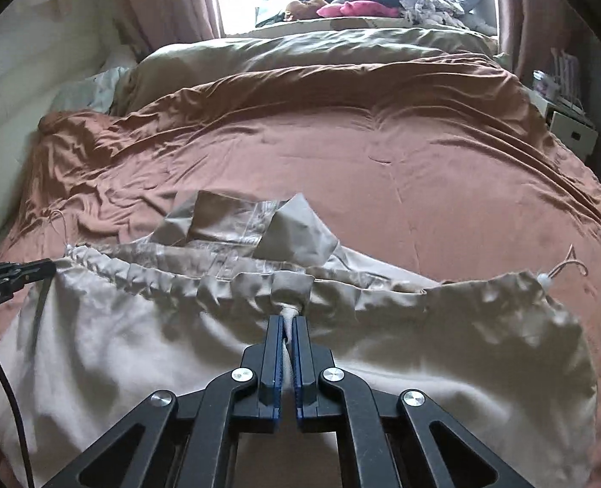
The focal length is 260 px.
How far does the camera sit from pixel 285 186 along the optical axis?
13.36 inches

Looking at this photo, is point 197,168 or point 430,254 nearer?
point 430,254

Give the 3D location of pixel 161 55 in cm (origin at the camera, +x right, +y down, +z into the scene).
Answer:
(-51.1, -72.3, 71.7)

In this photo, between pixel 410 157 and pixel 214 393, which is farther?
pixel 410 157

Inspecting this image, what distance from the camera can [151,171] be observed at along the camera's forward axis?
1.536 feet

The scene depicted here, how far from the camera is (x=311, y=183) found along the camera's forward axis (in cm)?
33.8

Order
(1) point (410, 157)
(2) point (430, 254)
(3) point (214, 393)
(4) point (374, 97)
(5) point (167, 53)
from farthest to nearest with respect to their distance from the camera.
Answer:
(5) point (167, 53) > (4) point (374, 97) > (1) point (410, 157) > (2) point (430, 254) > (3) point (214, 393)

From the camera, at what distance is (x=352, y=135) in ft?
1.38

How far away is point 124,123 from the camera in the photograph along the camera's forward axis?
65.6 centimetres

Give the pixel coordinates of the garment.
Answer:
[161,352]

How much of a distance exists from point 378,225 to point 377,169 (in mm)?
110

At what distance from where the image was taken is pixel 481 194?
0.29m

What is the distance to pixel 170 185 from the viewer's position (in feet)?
1.33

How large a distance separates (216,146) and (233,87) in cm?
23.0

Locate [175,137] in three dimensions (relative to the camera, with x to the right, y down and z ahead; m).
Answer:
(-0.303, -0.265, 0.565)

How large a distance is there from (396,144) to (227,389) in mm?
416

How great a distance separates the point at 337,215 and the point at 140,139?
630 mm

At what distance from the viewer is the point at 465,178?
309mm
